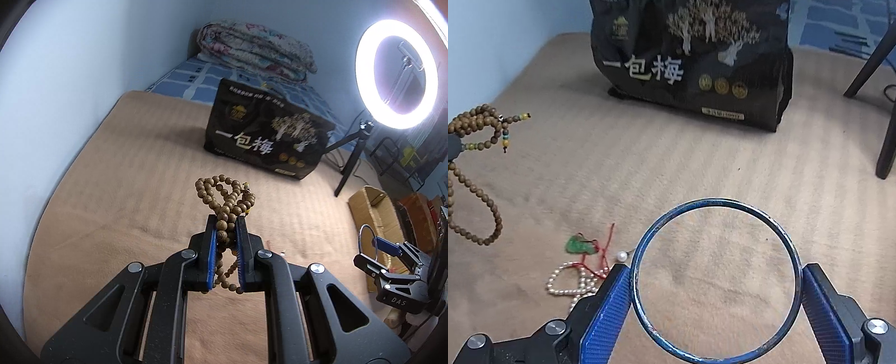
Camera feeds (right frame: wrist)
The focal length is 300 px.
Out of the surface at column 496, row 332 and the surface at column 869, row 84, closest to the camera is the surface at column 496, row 332.
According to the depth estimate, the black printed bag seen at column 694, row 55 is 0.282 meters from the camera.
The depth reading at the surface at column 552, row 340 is 0.069 meters.
